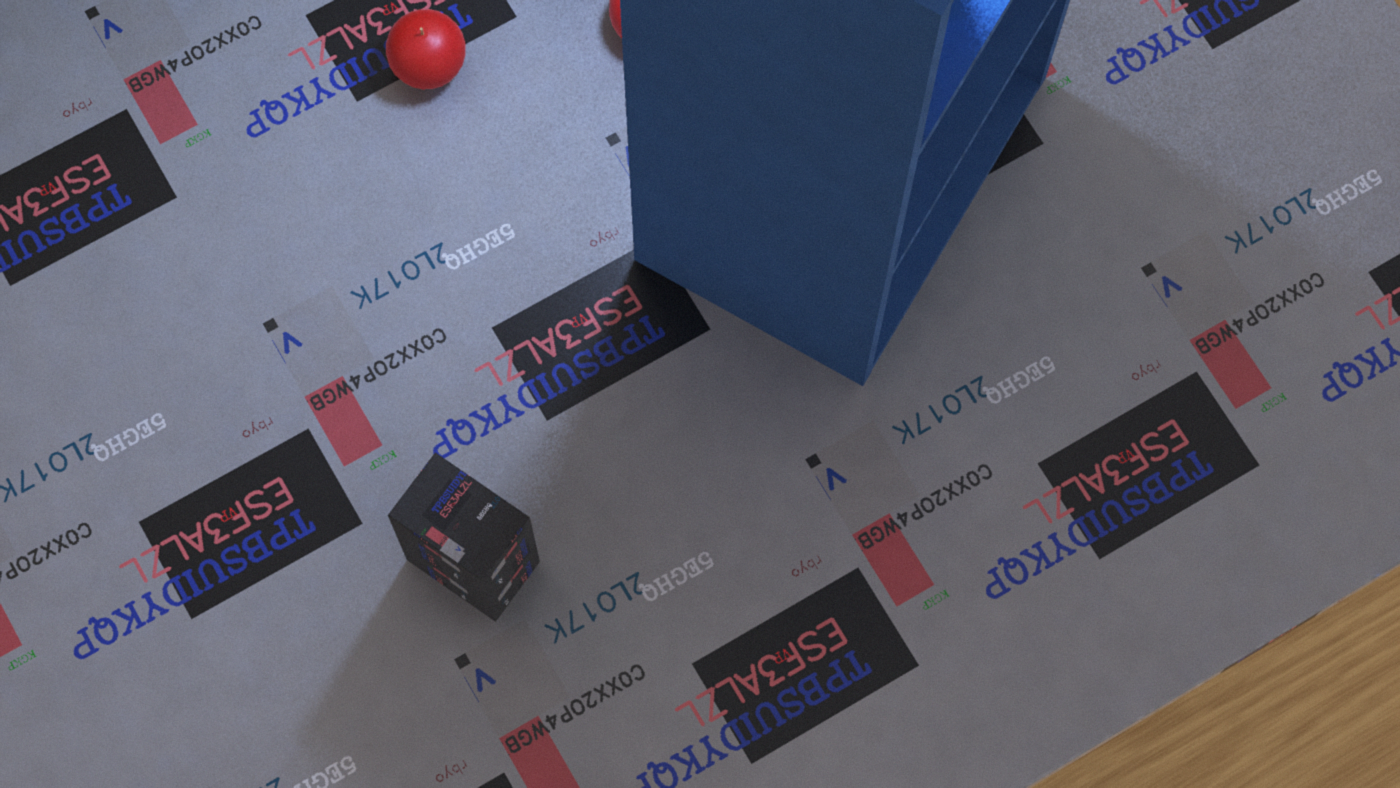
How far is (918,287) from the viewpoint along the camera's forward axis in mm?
2272

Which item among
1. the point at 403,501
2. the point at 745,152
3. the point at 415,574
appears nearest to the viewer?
the point at 745,152

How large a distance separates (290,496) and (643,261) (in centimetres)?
35.4

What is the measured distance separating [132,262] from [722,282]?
50.4cm

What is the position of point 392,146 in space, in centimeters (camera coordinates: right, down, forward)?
(-26.4, -21.2, 232.3)

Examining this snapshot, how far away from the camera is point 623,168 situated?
2.318 meters

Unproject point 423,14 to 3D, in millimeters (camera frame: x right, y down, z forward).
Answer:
(-235, -322, 2296)

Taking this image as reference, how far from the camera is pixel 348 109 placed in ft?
7.652

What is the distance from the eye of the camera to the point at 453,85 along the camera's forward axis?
7.675 ft

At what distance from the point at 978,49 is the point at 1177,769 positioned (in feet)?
4.527

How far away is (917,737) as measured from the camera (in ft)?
7.140

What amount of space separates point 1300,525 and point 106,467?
987mm

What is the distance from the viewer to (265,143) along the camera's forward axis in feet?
7.621

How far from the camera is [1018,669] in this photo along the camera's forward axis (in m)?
2.193

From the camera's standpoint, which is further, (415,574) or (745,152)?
(415,574)

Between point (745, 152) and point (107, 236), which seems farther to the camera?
point (107, 236)

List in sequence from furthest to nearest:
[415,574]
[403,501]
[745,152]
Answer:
[415,574] > [403,501] > [745,152]

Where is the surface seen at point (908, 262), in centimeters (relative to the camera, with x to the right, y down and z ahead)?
(17.6, -11.1, 227.9)

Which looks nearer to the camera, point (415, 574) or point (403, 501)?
point (403, 501)

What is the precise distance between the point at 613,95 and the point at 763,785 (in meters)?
0.609

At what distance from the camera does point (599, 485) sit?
2236 millimetres

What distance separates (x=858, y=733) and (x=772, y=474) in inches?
8.90

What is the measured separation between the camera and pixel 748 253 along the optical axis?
2.119 metres
